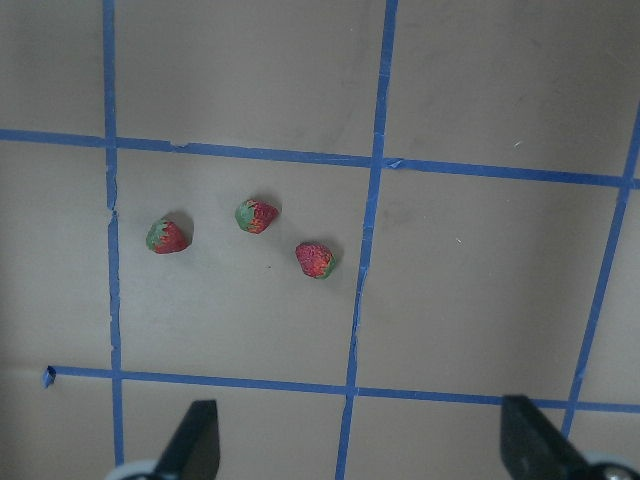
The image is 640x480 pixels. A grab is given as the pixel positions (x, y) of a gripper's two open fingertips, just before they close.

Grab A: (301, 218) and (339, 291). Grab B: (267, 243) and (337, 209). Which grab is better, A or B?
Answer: A

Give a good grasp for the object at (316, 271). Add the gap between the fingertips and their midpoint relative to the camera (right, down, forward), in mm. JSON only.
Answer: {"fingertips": [[285, 256], [344, 257]], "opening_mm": 56, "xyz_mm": [-6, 14, 442]}

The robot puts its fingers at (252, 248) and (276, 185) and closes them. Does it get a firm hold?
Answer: Yes

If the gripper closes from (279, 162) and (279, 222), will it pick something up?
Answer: No

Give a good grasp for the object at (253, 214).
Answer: [[248, 238], [264, 189]]

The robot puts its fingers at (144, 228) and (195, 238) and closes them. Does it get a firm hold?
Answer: Yes

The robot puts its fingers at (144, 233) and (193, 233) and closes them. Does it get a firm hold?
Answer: Yes

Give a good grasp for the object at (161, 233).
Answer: [[151, 212], [189, 257]]

